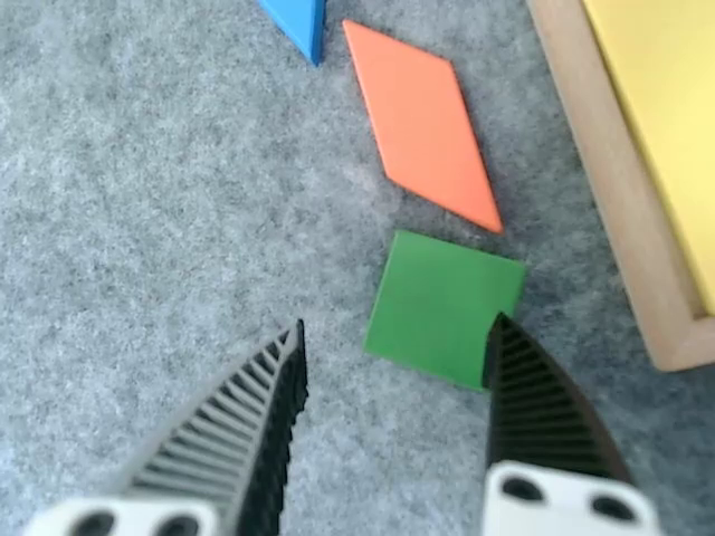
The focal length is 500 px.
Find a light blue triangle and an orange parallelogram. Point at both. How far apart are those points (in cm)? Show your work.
Light blue triangle: pixel (296, 17), depth ≈ 14.9 cm
Orange parallelogram: pixel (423, 124), depth ≈ 13.7 cm
Gap in the image plane ≈ 5.0 cm
Depth gap = 14.9 - 13.7 = 1.2 cm
Distance = √(gap in the image plane² + depth gap²) = √(5.0² + 1.2²) = 5.1 cm
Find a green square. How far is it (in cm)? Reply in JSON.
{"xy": [444, 309], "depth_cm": 13.4}
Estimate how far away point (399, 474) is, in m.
0.146
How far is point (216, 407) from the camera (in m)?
0.094
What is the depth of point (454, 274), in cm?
13.3
